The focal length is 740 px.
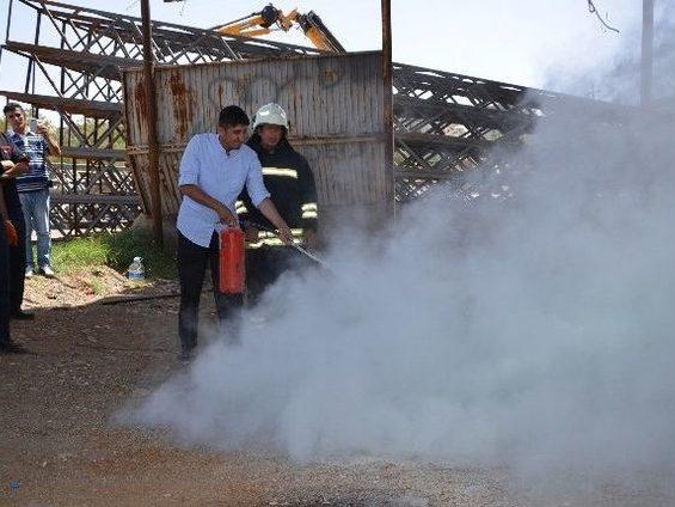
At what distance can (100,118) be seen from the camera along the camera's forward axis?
16524 mm

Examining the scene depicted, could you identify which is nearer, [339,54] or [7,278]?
[7,278]

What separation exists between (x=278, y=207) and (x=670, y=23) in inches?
114

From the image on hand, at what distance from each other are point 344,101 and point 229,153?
415 cm

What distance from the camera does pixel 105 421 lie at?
13.6 ft

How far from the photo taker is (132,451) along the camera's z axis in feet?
12.1

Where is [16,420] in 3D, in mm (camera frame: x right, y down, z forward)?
(-1776, 921, 4136)

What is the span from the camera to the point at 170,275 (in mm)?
9452

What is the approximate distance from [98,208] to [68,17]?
401 centimetres

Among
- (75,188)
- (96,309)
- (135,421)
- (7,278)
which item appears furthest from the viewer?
(75,188)

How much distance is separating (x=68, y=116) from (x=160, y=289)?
308 inches

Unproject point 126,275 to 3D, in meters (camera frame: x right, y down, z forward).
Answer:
(-2.65, 0.28, 9.38)

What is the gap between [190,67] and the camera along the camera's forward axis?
30.8ft

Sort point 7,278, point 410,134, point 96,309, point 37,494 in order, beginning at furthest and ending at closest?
point 410,134 → point 96,309 → point 7,278 → point 37,494

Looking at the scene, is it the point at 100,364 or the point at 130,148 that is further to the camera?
the point at 130,148

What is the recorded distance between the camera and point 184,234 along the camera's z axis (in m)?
5.13

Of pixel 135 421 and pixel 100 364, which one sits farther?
pixel 100 364

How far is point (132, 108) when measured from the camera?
9677 millimetres

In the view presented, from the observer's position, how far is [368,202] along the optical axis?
29.6 ft

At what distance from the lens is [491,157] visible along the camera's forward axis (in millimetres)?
5921

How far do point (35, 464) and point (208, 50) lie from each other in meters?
13.1

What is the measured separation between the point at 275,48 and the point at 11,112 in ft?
29.7

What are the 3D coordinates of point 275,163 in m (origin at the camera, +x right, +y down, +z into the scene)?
(-0.46, -0.66, 5.46)
